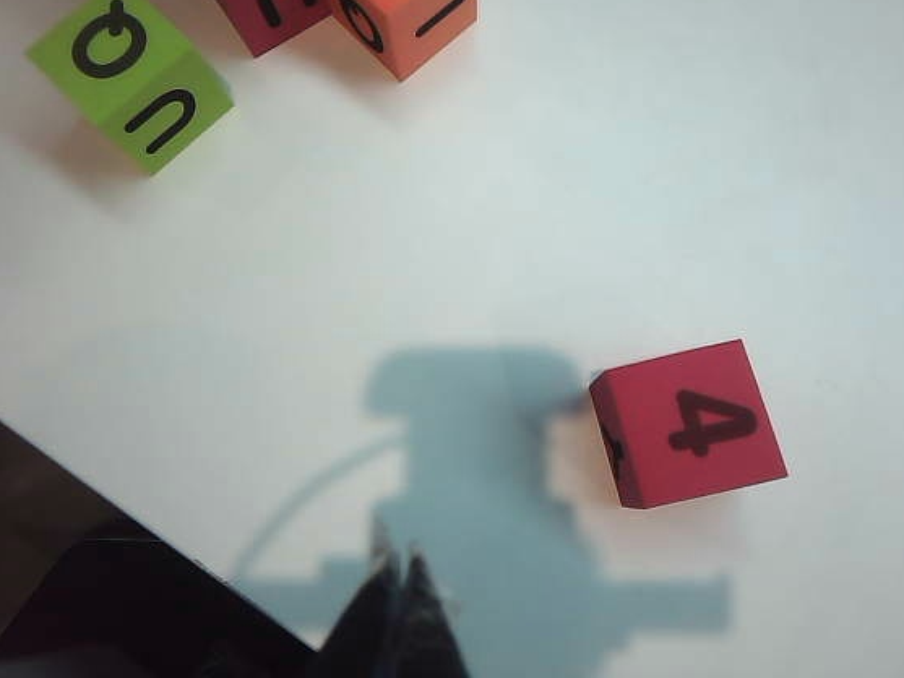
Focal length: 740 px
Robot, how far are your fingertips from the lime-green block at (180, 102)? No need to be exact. Approx. 28 cm
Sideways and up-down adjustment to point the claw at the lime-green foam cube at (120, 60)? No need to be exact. Left by 14 cm, then up by 0 cm
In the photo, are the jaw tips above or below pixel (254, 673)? Above
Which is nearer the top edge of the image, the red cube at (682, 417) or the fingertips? The red cube at (682, 417)
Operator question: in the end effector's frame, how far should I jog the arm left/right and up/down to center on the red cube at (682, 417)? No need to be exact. Right by 8 cm, then down by 9 cm
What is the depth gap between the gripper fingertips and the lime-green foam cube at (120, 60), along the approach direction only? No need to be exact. Approx. 24 cm
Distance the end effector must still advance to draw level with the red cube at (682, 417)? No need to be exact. Approx. 14 cm
